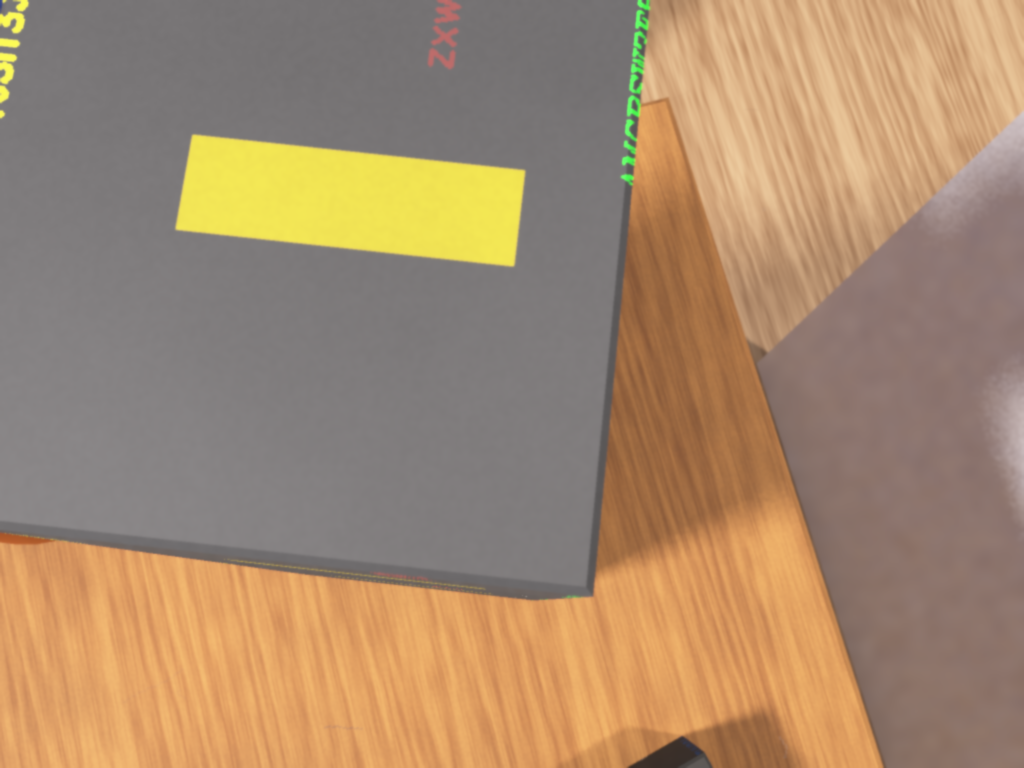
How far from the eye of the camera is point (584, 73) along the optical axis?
0.109m

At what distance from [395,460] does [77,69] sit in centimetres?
5.0

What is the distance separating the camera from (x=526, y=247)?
10.6 centimetres

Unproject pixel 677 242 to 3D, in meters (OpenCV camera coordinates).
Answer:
(0.050, -0.043, 0.334)

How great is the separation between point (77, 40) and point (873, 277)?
64.9 centimetres

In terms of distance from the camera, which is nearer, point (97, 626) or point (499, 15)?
point (499, 15)

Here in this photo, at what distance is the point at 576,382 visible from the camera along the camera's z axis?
4.07 inches

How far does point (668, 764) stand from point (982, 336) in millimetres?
384

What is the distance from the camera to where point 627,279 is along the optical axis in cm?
33.1

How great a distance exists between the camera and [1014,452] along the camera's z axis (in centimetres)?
57.8

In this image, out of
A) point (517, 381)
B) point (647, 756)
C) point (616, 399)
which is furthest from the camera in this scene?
point (616, 399)

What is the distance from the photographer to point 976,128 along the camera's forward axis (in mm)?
1054

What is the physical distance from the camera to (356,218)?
0.349 feet

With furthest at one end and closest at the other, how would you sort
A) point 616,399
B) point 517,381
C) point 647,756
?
point 616,399 → point 647,756 → point 517,381

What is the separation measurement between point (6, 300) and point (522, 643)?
0.227m

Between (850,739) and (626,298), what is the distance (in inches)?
5.48

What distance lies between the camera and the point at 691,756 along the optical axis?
0.274 meters

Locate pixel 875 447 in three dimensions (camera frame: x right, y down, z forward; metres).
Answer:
(0.253, 0.044, 0.772)

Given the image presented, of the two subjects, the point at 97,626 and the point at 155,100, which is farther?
the point at 97,626

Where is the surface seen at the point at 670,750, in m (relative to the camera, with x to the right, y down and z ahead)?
(0.042, 0.097, 0.294)

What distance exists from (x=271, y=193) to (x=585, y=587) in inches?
1.88

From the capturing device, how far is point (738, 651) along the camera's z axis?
0.311 m
